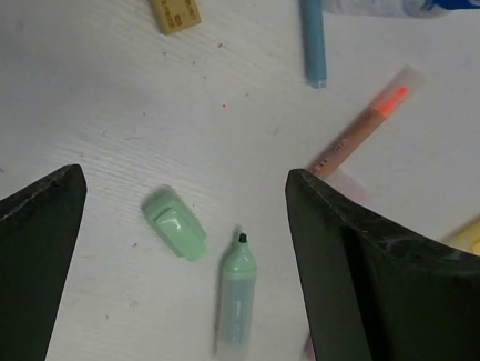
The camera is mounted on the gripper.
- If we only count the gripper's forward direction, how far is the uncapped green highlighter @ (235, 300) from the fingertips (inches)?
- 0.6 in from the fingertips.
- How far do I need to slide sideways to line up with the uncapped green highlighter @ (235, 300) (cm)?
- 3.1 cm to the right, roughly.
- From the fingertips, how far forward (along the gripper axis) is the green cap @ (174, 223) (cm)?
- Close to 4.3 cm.
